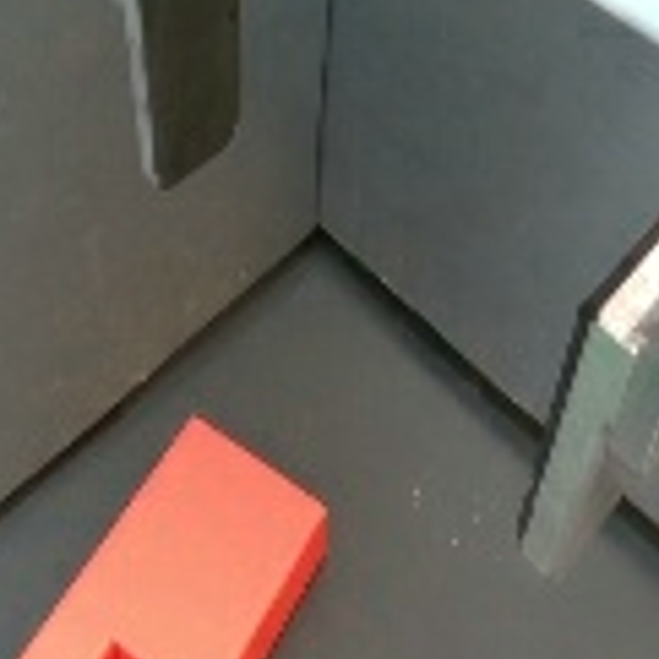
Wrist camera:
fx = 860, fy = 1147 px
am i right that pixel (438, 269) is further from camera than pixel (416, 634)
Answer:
yep
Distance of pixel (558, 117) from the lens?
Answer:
36.8 centimeters
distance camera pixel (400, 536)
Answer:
33.6 centimeters
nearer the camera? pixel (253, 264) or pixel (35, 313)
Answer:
pixel (35, 313)
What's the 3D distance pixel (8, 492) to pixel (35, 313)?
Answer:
5.5 centimeters
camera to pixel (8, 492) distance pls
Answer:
33.0 centimeters
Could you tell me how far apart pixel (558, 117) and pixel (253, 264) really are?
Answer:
14.0 centimeters
